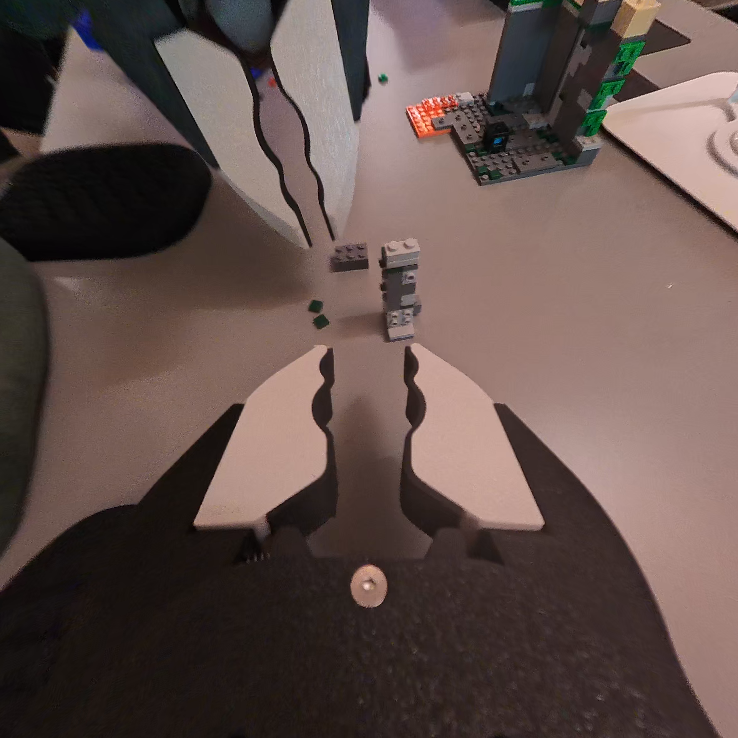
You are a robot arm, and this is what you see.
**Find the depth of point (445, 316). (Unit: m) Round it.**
Around 0.21 metres

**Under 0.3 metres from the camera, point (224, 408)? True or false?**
True

